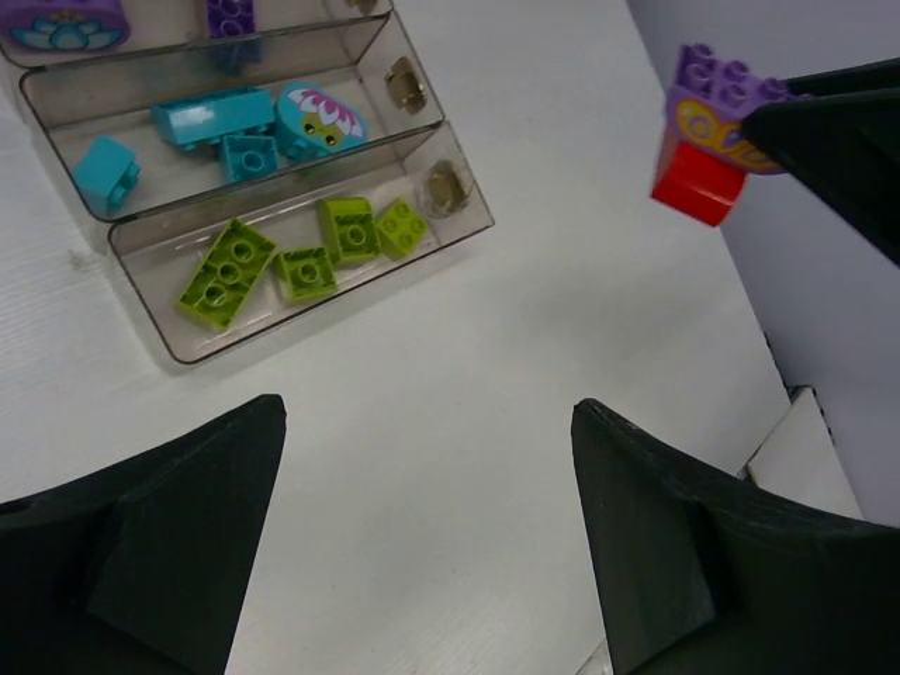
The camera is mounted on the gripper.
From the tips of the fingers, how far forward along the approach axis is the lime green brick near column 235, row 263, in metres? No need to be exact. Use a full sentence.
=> The forward offset of the lime green brick near column 235, row 263 from the gripper's fingertips along the gripper's axis is 0.17 metres.
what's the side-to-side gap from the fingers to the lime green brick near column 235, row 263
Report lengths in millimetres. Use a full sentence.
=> With respect to the gripper tips, the lateral displacement of the lime green brick near column 235, row 263 is 122 millimetres to the left.
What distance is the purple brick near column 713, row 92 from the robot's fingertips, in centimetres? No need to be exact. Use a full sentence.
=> Right now, the purple brick near column 713, row 92 is 17 centimetres from the gripper tips.
